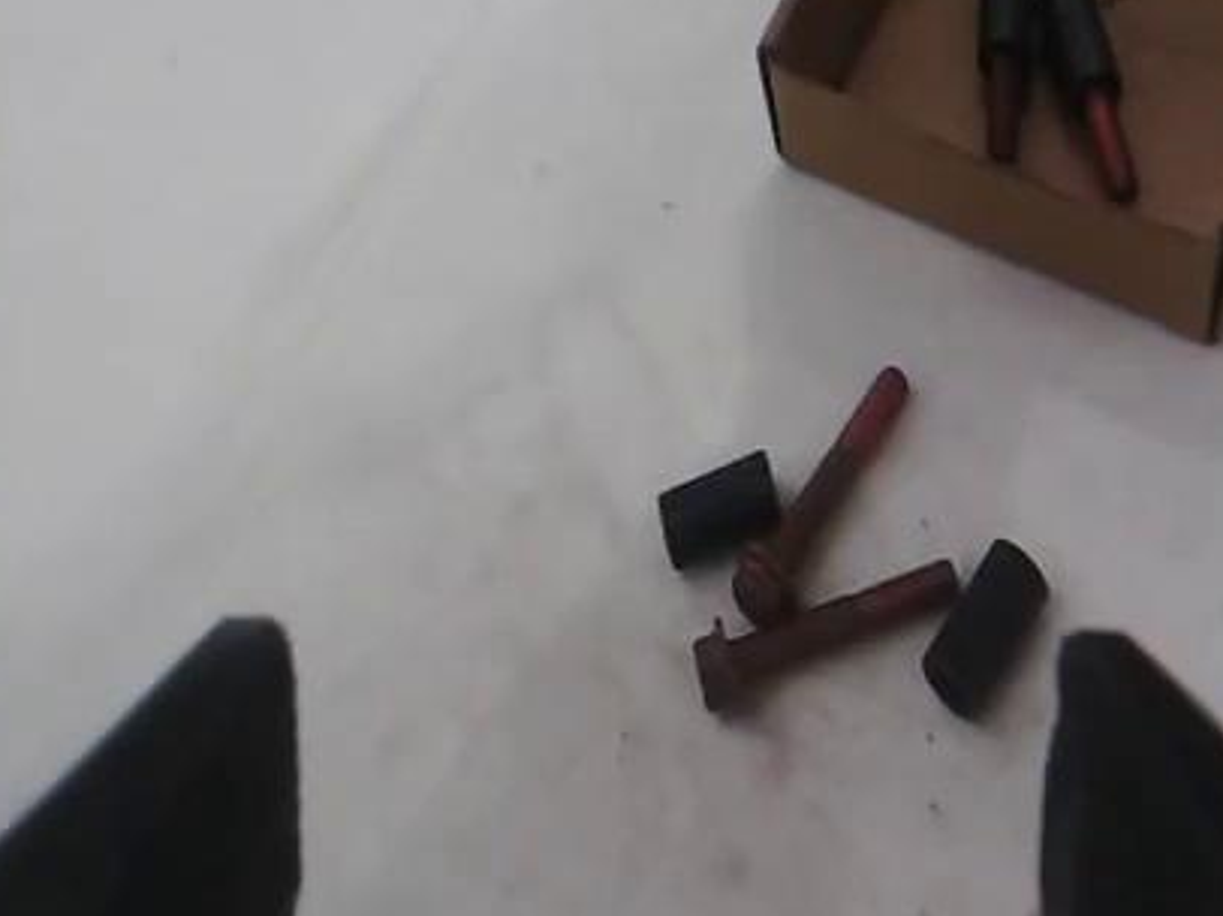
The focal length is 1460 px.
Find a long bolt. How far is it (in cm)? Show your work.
Location: (766, 564)
Edges: (747, 617), (882, 369)
Apparent size = √((882 - 747)² + (617 - 369)²) = 282 px
Actual size ≈ 7.5 cm
Distance = focal length · actual size / apparent size = 1460 · 7.5 / 282 = 38.8 cm
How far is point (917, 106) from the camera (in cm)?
43.3
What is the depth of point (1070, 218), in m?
0.369
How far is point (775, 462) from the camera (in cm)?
38.1
